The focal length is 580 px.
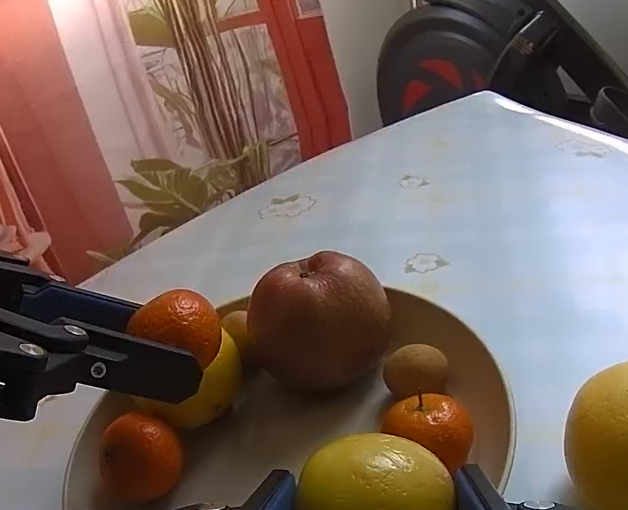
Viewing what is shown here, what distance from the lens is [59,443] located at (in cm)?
29.0

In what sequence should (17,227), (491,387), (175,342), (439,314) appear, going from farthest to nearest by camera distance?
(17,227), (439,314), (491,387), (175,342)

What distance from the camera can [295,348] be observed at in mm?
245

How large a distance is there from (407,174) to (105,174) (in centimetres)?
45.8

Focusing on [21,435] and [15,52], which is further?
[15,52]

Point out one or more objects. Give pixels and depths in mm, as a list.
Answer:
- yellow-green citrus [373,508]: 117 mm
- beige plate [479,376]: 230 mm

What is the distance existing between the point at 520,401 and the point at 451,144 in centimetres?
30.2

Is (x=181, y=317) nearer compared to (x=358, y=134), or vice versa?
(x=181, y=317)

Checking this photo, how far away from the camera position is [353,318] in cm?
24.4

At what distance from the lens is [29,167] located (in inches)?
26.62

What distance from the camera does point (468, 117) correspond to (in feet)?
1.797

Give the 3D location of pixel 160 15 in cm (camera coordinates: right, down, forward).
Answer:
(-20.8, -32.3, 70.8)

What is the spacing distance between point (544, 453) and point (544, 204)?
21.1 cm

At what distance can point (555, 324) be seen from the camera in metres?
0.275

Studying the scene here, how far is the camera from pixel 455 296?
0.315 meters

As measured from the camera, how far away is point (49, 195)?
2.312 ft

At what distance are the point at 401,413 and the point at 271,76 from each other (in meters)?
0.703

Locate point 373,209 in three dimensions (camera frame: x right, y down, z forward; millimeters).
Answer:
(43, -33, 421)
